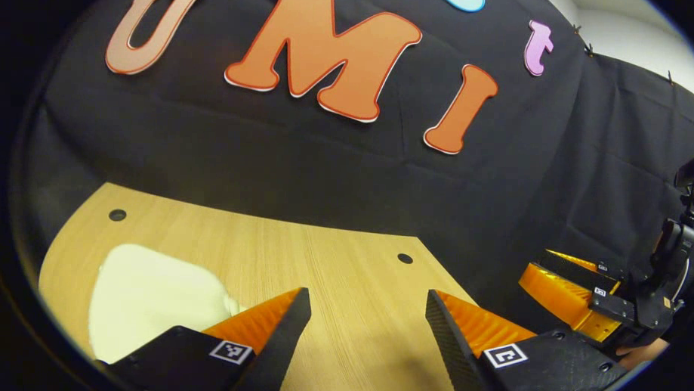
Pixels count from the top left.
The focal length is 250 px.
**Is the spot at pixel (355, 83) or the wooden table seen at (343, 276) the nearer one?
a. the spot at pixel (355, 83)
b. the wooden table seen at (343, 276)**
a. the spot at pixel (355, 83)

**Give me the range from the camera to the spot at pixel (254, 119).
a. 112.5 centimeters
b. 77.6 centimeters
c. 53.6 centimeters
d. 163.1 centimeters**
c. 53.6 centimeters

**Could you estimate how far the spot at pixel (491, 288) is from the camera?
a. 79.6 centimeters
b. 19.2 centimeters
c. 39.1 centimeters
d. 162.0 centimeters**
a. 79.6 centimeters

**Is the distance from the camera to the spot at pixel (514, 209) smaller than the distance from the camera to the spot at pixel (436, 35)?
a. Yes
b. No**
b. No

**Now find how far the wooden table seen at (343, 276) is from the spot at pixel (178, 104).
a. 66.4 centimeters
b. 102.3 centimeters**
a. 66.4 centimeters

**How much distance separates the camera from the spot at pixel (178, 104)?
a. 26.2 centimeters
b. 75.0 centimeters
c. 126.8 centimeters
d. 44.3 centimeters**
d. 44.3 centimeters

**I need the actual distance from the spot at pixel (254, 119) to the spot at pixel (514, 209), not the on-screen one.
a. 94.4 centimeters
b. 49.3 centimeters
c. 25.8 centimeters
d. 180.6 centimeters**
a. 94.4 centimeters

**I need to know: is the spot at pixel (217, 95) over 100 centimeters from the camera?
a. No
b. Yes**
a. No

